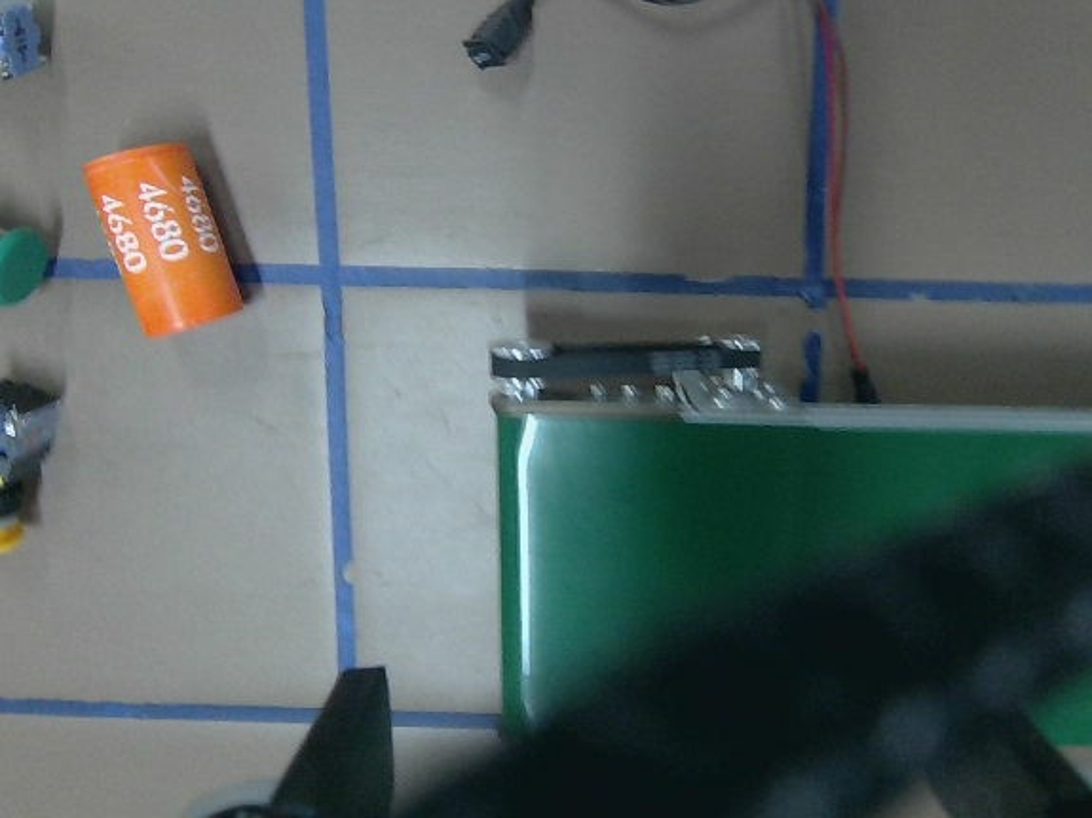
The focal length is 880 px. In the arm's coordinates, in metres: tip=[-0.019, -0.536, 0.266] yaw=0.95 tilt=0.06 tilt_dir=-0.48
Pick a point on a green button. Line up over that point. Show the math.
Green button: pixel (14, 262)
Going straight down, the gripper lands at: (610, 412)
Error right in the image ≈ -0.273 m
Error up in the image ≈ 0.068 m
Image right, in the arm's axes = (cos(yaw), sin(yaw)) = (cos(0.95), sin(0.95)) = (0.582, 0.813)
Image up, in the arm's axes = (-sin(yaw), cos(yaw)) = (-0.813, 0.582)
Move = error right × image right + error up × image up = -0.273 × (0.582, 0.813) + 0.068 × (-0.813, 0.582) = (-0.214, -0.182) m
Goal = tip + move = (-0.019, -0.536) + (-0.214, -0.182) = (-0.233, -0.718) m
Length of the move = √((-0.214)² + (-0.182)²) = 0.281 m
Already lined up (within 0.02 m)? 0.281 ≥ 0.02, so no
